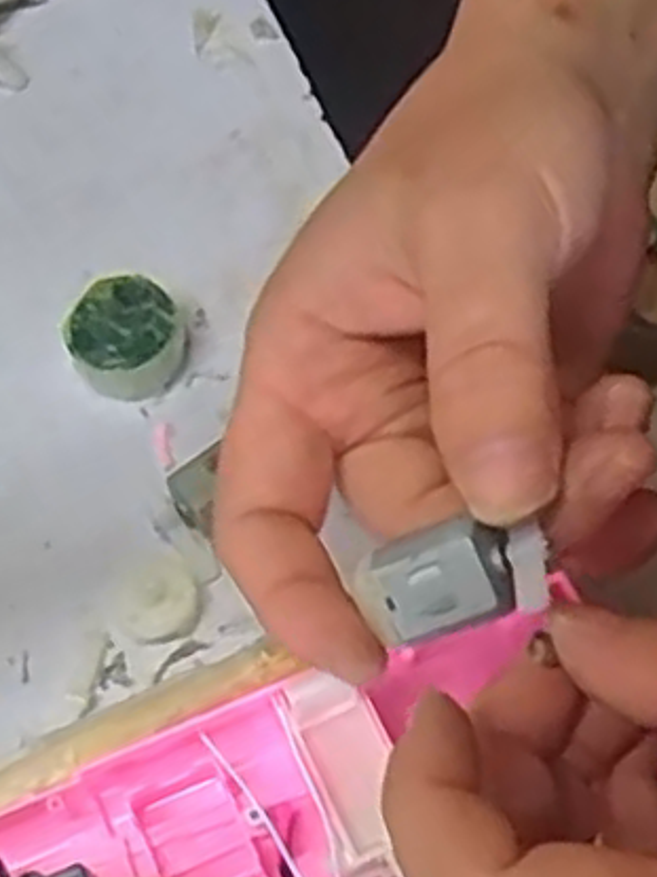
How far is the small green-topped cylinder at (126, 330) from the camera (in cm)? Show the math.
Opposite edges: (126, 273), (126, 402)
Real size ≈ 3.8 cm
Apparent size = 402 - 273 = 129 px
Focal length ≈ 1210 px
Depth = focal length * real size / apparent size = 1210 * 3.8 / 129 = 35.6 cm
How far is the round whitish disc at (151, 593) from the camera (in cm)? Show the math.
Opposite edges: (112, 600), (204, 600)
Real size ≈ 2.5 cm
Apparent size = 204 - 112 = 92 px
Depth = focal length * real size / apparent size = 1210 * 2.5 / 92 = 32.9 cm
